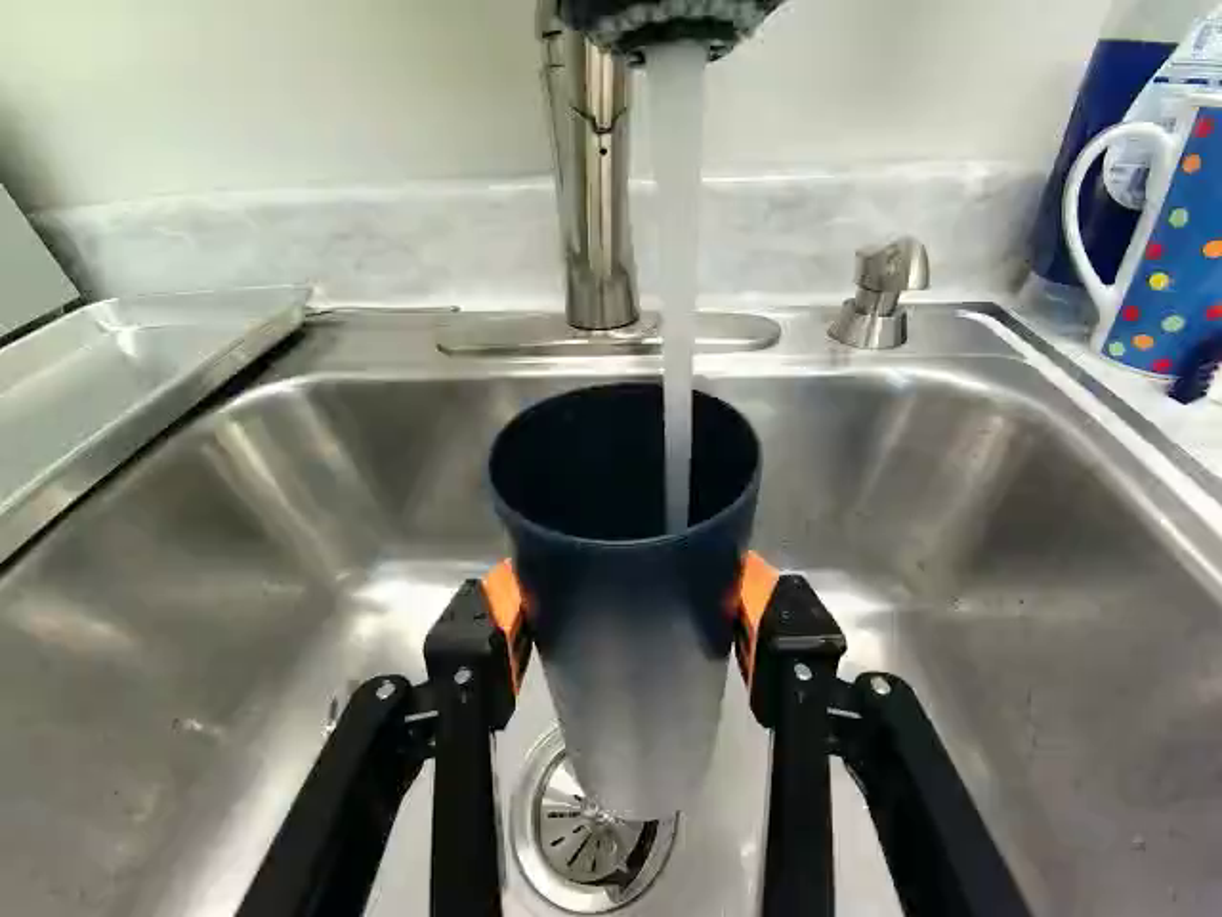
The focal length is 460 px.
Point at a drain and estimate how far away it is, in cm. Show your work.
Location: (592, 860)
Endpoints: (517, 790), (648, 885)
Size in the image = √((648 - 517)² + (885 - 790)²) = 162 px
Physical size ≈ 10.4 cm
Depth = focal length × physical size / size in the image = 460 × 10.4 / 162 = 29.5 cm
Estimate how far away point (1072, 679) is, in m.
0.239
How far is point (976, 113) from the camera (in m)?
0.337
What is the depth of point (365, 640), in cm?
38.9
